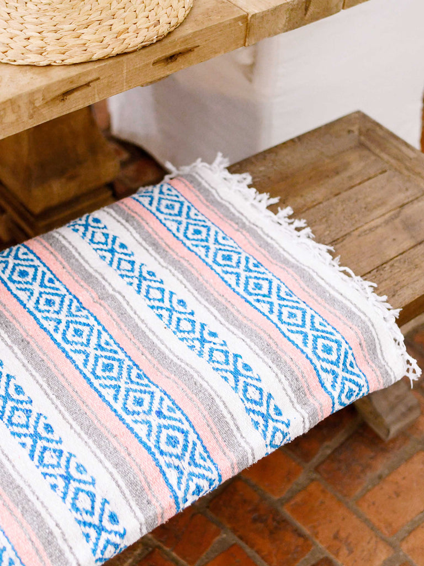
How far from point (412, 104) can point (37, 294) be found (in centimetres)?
145

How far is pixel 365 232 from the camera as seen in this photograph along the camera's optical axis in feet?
4.09

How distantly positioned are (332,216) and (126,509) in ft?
2.37

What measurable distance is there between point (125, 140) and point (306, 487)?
143 centimetres

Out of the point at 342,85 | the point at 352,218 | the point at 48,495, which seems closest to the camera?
the point at 48,495

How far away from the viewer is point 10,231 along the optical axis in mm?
1910

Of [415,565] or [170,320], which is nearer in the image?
[170,320]

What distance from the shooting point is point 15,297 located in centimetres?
108

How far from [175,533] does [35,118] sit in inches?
37.0

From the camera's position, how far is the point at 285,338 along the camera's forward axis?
3.36ft

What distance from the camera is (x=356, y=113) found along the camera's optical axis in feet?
4.98

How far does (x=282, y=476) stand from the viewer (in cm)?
146

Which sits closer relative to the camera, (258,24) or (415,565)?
(258,24)

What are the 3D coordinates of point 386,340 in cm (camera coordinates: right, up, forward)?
(31, -10, 109)

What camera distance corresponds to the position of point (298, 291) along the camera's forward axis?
1098 mm

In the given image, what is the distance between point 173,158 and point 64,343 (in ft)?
3.96

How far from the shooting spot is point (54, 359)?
1.00m

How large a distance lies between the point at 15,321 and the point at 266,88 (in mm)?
900

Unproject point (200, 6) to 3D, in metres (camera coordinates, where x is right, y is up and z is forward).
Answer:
(-0.02, 0.48, 1.07)

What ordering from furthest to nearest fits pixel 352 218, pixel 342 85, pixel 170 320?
pixel 342 85 → pixel 352 218 → pixel 170 320

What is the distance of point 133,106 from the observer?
84.1 inches

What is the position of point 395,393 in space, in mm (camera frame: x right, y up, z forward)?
(441, -265, 1469)

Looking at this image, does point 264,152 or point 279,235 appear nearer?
point 279,235
